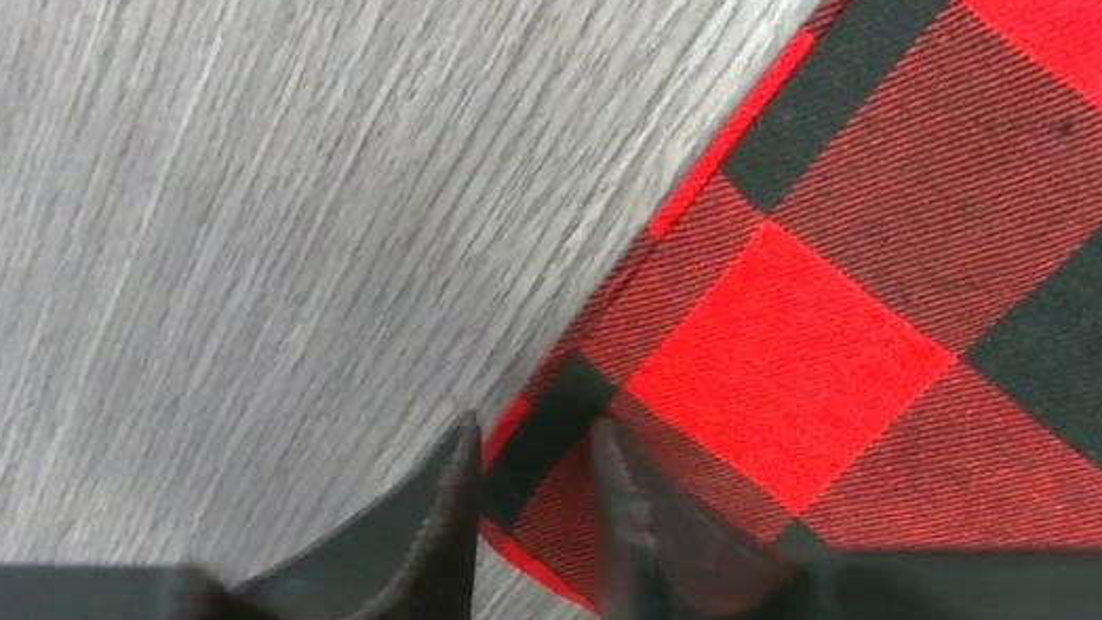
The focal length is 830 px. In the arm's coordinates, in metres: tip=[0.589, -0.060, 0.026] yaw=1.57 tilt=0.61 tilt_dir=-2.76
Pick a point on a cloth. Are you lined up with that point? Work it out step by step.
Cloth: pixel (923, 313)
Going straight down, the gripper lands at: (550, 420)
Gap right in the picture ≈ 0.062 m
Gap up in the picture ≈ 0.026 m
Picture right, in the arm's axes = (cos(yaw), sin(yaw)) = (cos(1.57), sin(1.57)) = (0.001, 1.000)
Picture up, in the arm's axes = (-sin(yaw), cos(yaw)) = (-1.000, 0.001)
Move = gap right · picture right + gap up · picture up = 0.062 · (0.001, 1.000) + 0.026 · (-1.000, 0.001) = (-0.026, 0.062) m
Target = tip + move = (0.589, -0.060) + (-0.026, 0.062) = (0.563, 0.002) m
Length of the move = √((-0.026)² + 0.062²) = 0.067 m
Lined up (within 0.02 m)? 0.067 ≥ 0.02, so no
